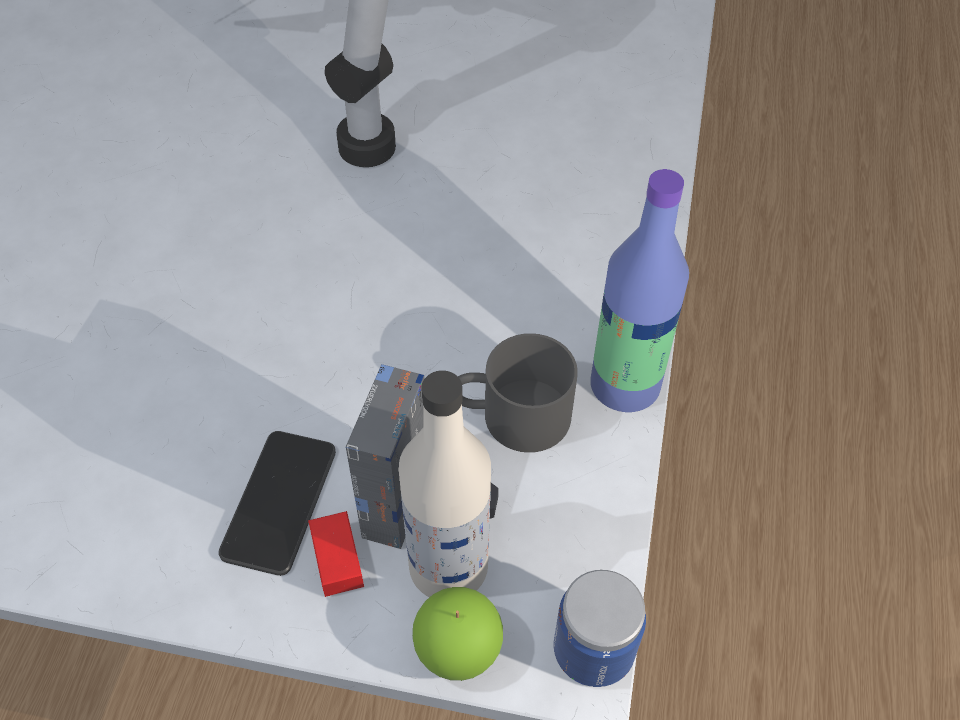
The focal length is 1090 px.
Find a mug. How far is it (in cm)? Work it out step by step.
Pixel: (530, 383)
Opposite edges: (493, 349), (563, 437)
Size in pixels = sqrt((563 - 493)^2 + (437 - 349)^2) = 112 px
Actual size ≈ 11.5 cm
Distance = focal length * actual size / size in pixels = 1090 * 11.5 / 112 = 111.9 cm
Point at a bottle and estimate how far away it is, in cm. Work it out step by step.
Pixel: (641, 303)
Opposite edges: (606, 280), (682, 300)
Size in pixels = sqrt((682 - 606)^2 + (300 - 280)^2) = 79 px
Actual size ≈ 7.3 cm
Distance = focal length * actual size / size in pixels = 1090 * 7.3 / 79 = 100.7 cm
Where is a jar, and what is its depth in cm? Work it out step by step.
Pixel: (599, 628)
Opposite edges: (558, 614), (640, 641)
Size in pixels = sqrt((640 - 558)^2 + (641 - 614)^2) = 86 px
Actual size ≈ 7.3 cm
Distance = focal length * actual size / size in pixels = 1090 * 7.3 / 86 = 92.5 cm
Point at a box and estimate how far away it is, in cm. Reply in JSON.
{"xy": [382, 451], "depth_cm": 91.6}
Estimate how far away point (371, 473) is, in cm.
94.4
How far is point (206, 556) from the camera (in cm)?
104.6
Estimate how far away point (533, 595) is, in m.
1.025
